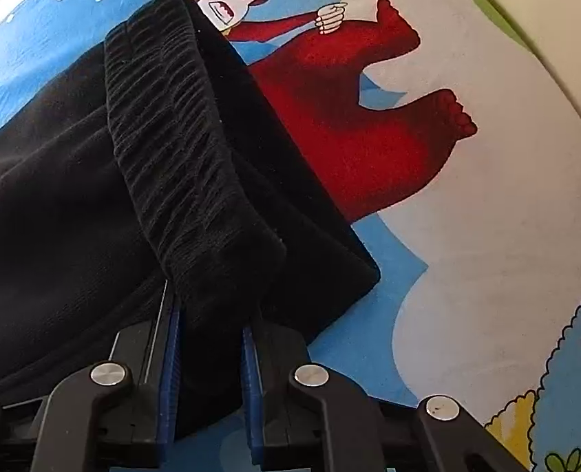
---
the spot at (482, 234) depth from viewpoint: 5.9 inches
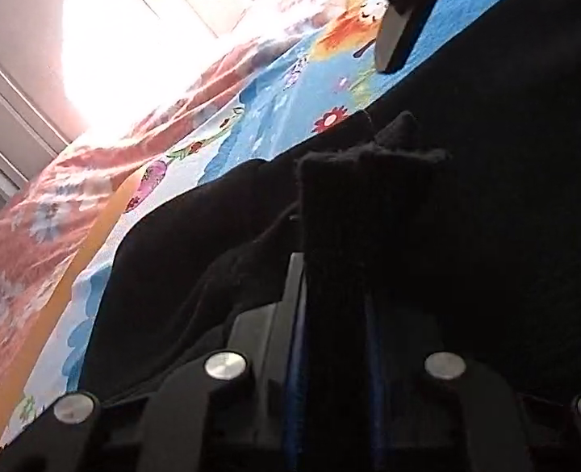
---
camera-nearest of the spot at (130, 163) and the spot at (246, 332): the spot at (246, 332)
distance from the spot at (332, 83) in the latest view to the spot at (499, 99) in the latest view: 9.4 inches
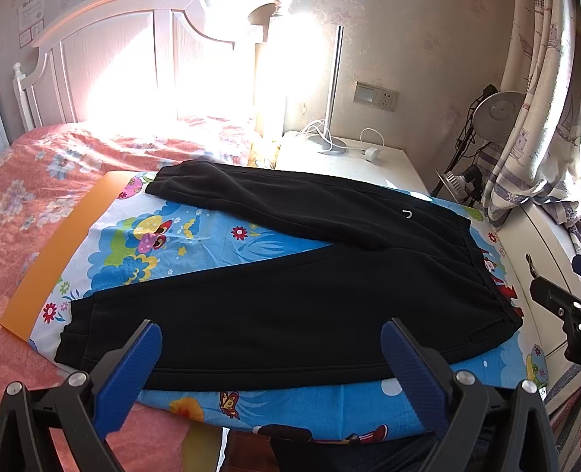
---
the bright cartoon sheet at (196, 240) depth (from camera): 19.8 inches
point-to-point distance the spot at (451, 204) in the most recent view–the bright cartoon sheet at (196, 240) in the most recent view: 28.6 inches
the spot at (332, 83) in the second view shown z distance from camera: 16.0 inches
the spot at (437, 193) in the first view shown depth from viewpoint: 6.3 inches
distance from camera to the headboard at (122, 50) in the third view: 28.3 inches
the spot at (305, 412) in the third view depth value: 11.6 inches
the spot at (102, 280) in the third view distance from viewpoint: 16.1 inches
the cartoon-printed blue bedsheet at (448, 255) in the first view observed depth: 6.0 inches
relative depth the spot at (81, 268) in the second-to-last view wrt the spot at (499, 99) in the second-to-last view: 16.6 inches
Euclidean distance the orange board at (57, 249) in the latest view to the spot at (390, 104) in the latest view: 46.2 inches
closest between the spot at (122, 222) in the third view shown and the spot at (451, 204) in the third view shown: the spot at (122, 222) in the third view shown
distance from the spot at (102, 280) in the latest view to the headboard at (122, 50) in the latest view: 37.7 inches
